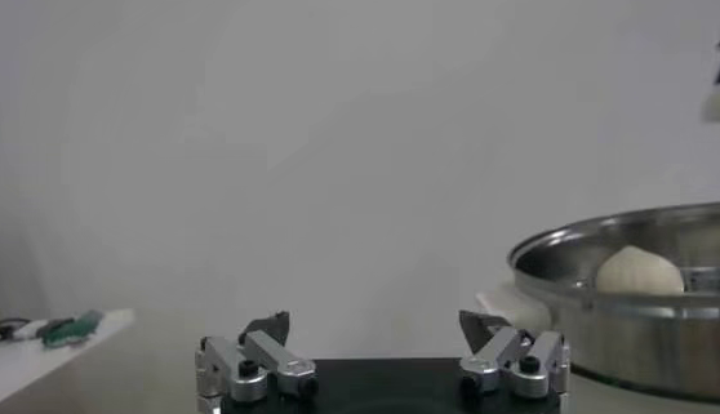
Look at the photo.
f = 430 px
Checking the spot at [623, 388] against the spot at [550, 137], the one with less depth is the spot at [623, 388].
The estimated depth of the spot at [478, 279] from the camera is 68.6 cm.
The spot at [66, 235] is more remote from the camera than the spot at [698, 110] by 9.6 cm.
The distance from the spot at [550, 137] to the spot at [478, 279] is 24.8 cm.
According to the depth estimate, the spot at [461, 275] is 68.8 cm from the camera.
